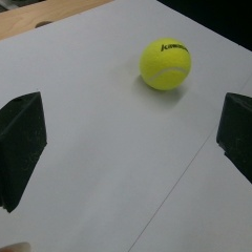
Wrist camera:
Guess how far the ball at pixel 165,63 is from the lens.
Roughly 274 mm.
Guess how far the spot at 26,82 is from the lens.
Roughly 274 mm.
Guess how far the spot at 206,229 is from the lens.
Roughly 208 mm.
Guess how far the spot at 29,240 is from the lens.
Roughly 171 mm.
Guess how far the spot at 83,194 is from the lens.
Roughly 202 mm.
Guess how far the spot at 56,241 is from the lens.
Roughly 175 mm.
